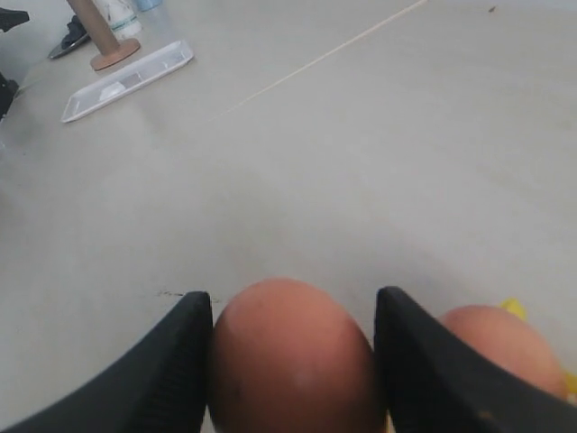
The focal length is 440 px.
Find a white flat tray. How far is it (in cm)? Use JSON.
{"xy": [127, 81], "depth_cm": 83.0}
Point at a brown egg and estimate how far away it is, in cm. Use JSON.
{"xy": [293, 351], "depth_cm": 9.5}
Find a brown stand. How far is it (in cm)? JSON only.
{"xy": [104, 44], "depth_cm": 107.1}
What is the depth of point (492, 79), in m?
0.37
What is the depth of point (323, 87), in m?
0.49
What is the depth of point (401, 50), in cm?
48.5
